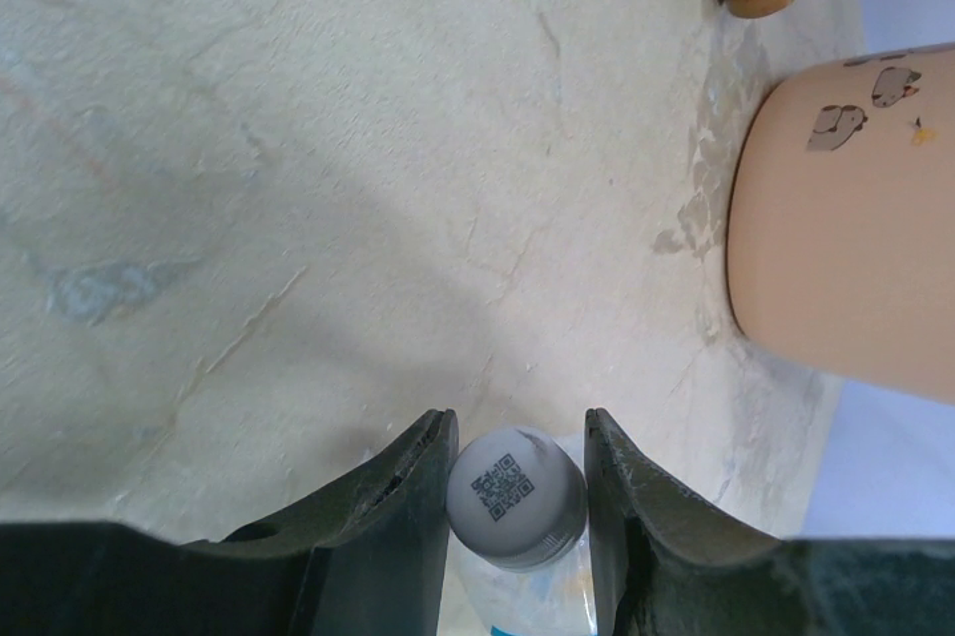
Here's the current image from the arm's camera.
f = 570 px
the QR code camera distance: 12.1 centimetres.
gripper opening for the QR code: 1.0 centimetres.
